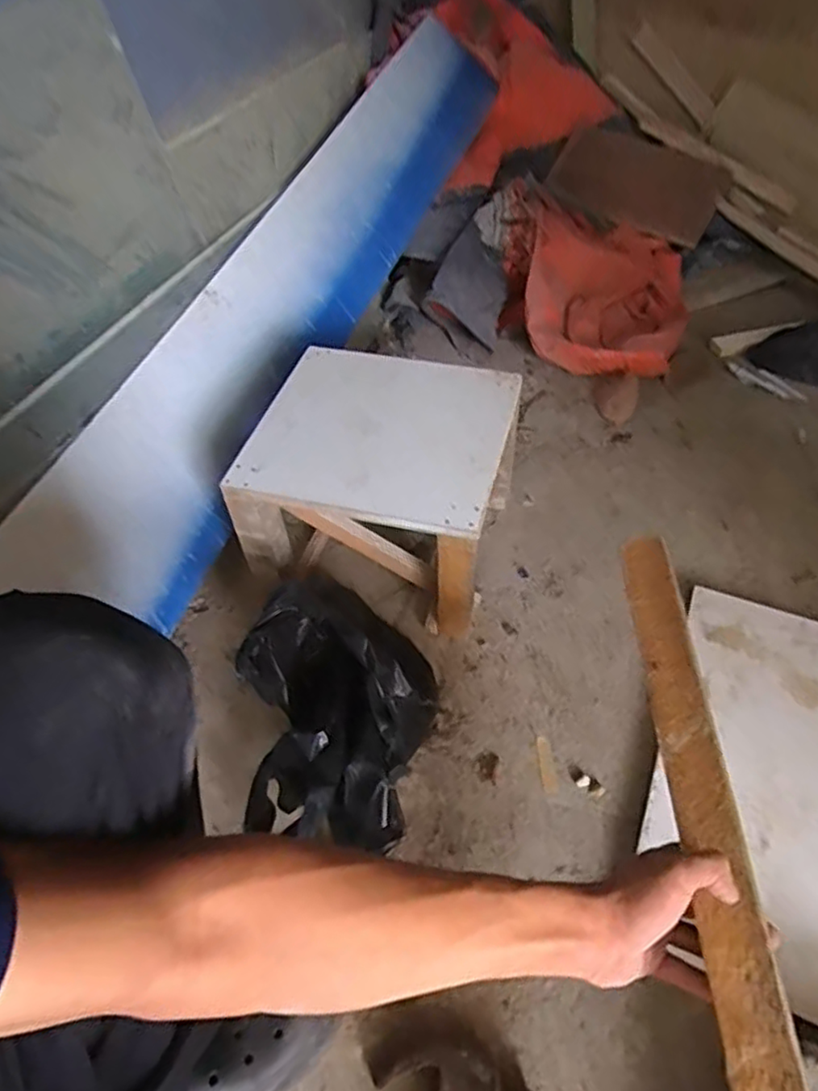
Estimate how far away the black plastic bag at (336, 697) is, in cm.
64.5
